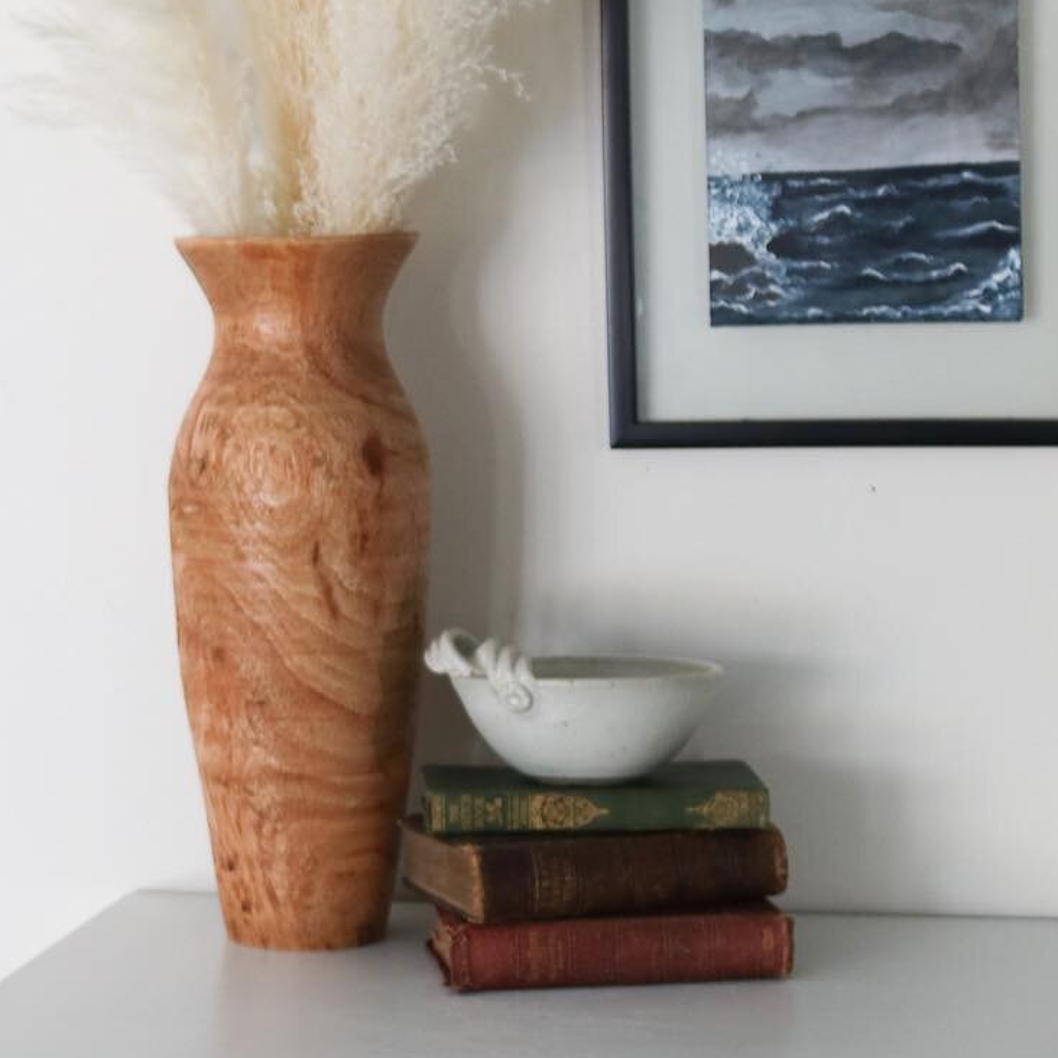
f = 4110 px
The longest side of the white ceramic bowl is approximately 0.15 m.
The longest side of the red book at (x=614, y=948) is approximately 0.19 m.
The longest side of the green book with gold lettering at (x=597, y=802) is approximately 0.18 m.
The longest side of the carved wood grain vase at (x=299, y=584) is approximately 0.38 m.
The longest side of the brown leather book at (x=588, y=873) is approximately 0.20 m.
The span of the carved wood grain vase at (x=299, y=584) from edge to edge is 0.13 m.
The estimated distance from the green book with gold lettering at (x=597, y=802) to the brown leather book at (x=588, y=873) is 0.04 m.
